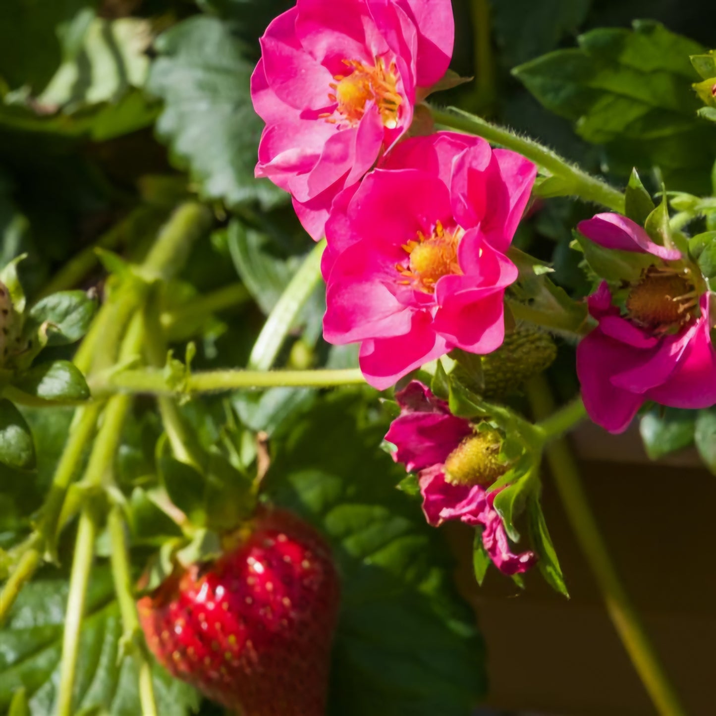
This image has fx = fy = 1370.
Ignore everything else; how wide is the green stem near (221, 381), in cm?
approx. 0.3 centimetres

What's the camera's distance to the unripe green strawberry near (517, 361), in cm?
approx. 21.1 centimetres

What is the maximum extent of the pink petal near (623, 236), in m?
approx. 0.015 metres

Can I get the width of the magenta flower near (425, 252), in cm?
approx. 3.7 centimetres

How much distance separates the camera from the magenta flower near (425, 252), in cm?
approx. 19.4 centimetres

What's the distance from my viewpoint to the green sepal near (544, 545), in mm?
approx. 202 millimetres

